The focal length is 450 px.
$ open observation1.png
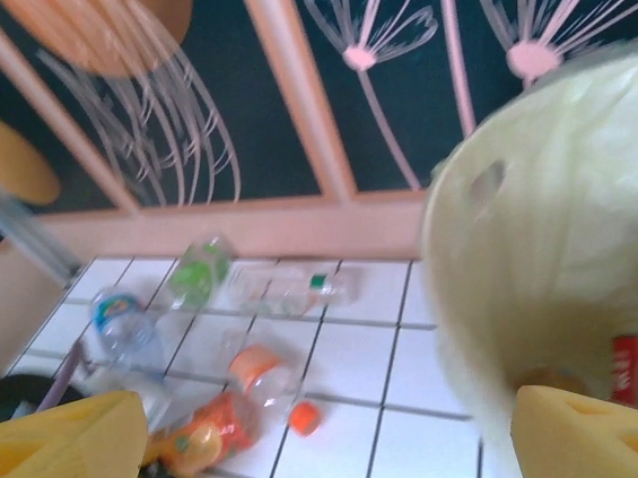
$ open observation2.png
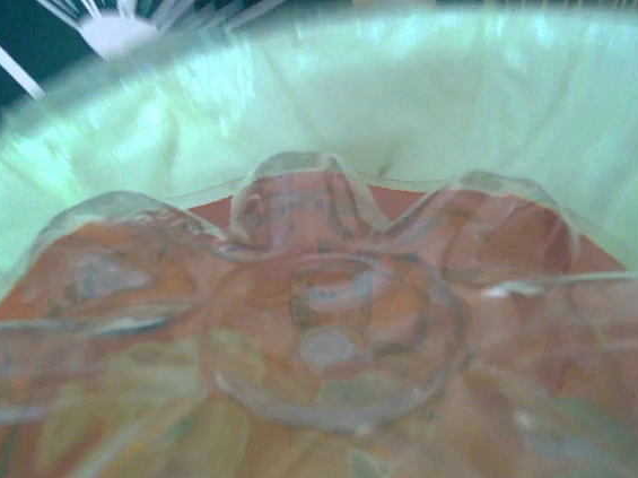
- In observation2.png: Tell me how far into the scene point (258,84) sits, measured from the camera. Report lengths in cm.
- 12.0 cm
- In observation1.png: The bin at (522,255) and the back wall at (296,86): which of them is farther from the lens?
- the back wall
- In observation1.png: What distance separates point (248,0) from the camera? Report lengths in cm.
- 40.4 cm
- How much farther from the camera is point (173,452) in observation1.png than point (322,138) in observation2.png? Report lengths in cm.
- 28.1 cm
